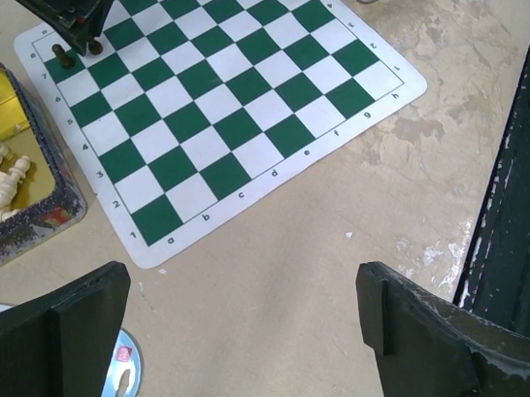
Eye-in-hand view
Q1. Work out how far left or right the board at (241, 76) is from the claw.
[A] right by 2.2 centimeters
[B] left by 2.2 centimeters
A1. B

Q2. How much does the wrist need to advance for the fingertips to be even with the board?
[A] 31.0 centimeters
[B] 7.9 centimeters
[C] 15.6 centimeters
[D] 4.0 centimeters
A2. A

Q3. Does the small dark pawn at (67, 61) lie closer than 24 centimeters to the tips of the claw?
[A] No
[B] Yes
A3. A

